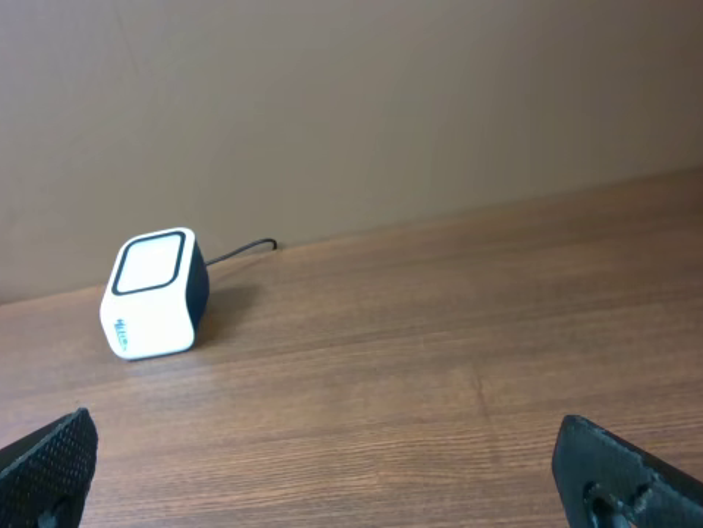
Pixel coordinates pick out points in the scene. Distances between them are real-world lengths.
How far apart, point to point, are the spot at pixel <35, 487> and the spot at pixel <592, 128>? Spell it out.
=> Twenty-five inches.
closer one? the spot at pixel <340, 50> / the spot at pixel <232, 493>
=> The spot at pixel <232, 493>.
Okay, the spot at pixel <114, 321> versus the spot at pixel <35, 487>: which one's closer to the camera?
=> The spot at pixel <35, 487>.
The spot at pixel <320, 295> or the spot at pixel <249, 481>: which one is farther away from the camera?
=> The spot at pixel <320, 295>.
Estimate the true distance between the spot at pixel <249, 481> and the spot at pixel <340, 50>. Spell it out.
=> Seventeen inches.
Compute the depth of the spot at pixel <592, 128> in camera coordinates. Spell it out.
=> Twenty-three inches.
